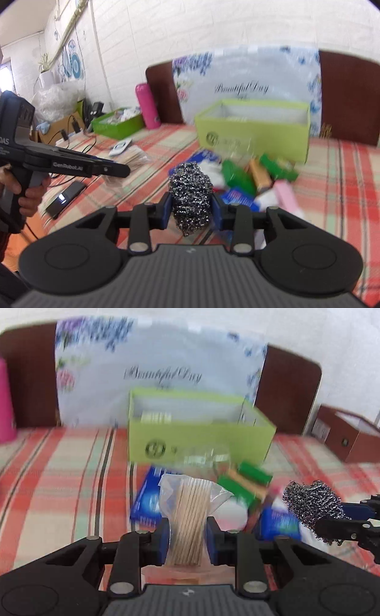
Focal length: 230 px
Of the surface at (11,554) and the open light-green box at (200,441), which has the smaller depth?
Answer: the surface at (11,554)
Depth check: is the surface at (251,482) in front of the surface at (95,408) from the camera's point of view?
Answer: yes
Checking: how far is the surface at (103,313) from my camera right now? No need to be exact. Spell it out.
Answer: three hundred seventy-nine millimetres
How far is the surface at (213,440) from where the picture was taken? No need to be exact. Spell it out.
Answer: four hundred two millimetres
